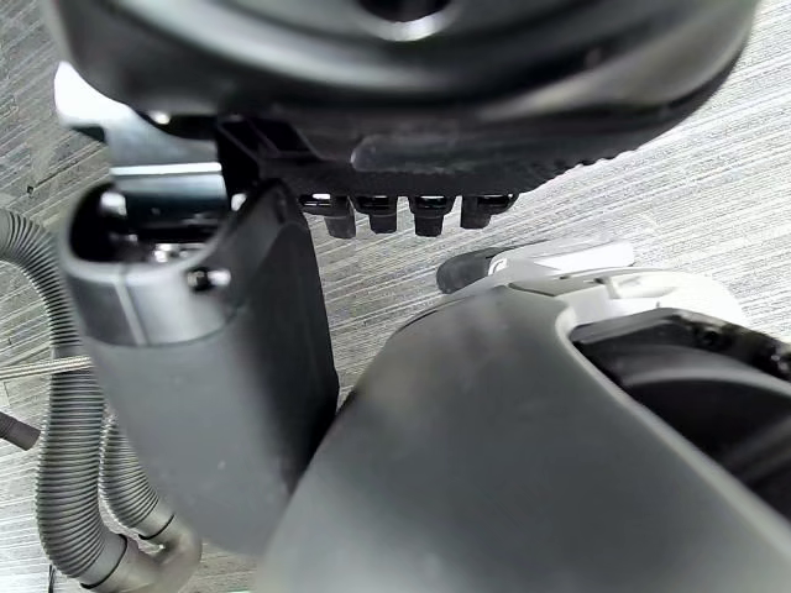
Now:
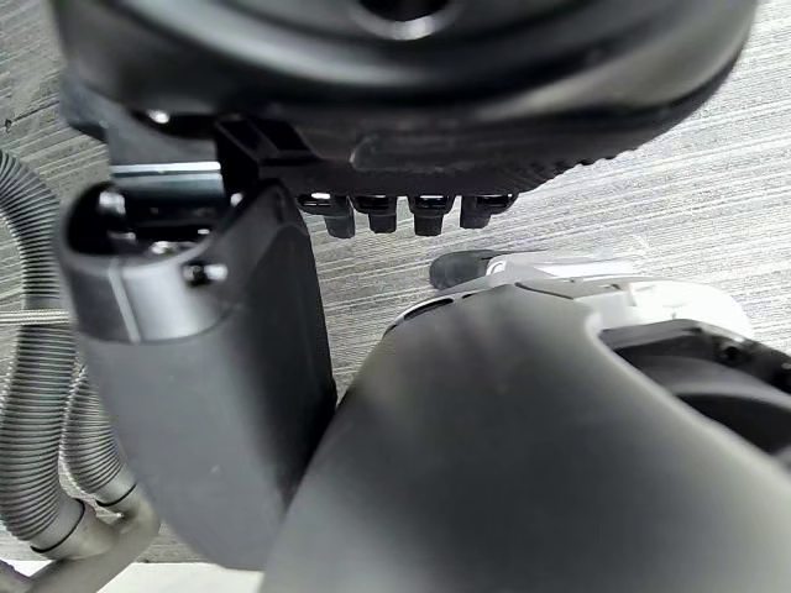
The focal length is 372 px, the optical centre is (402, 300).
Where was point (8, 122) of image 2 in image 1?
[29, 189]
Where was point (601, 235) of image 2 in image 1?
[605, 218]
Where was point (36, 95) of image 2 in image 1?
[52, 160]
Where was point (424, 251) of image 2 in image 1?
[430, 258]
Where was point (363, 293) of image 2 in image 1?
[376, 307]
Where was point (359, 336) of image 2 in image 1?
[376, 350]
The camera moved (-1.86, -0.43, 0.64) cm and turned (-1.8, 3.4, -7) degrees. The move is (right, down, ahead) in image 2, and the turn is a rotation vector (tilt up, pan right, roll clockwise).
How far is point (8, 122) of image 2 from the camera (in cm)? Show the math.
Match in image 1: (29, 189)
Lens distortion: too large to triangulate
Depth ≈ 79.6 cm
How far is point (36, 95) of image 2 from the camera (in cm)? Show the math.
Match in image 1: (52, 160)
Lens distortion: too large to triangulate
Depth ≈ 77.8 cm
